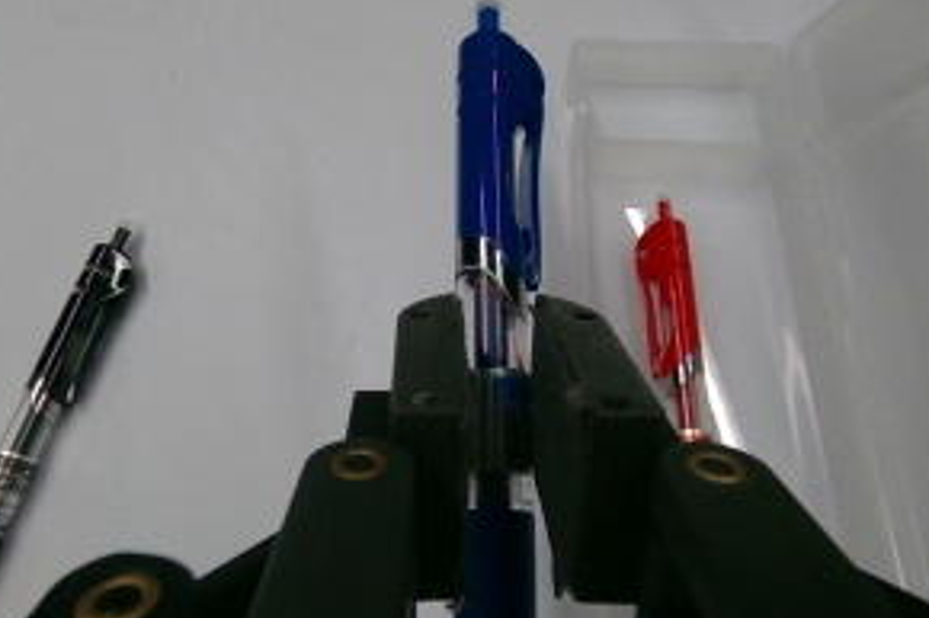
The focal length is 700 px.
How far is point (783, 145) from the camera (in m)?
0.235
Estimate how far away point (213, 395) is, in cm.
20.5
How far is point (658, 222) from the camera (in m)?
0.219
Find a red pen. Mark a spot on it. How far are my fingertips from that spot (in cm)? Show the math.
Where the fingertips would meet: pixel (480, 341), depth ≈ 11.2 cm
Red pen: pixel (667, 292), depth ≈ 20.8 cm
Forward = object depth - fingertip depth = 20.8 - 11.2 = 9.6 cm
Right of the fingertips ≈ 6.4 cm
Down from the fingertips ≈ -0.9 cm
Distance = √(forward² + right² + down²) = √(9.6² + 6.4² + (-0.9)²) = 11.6 cm
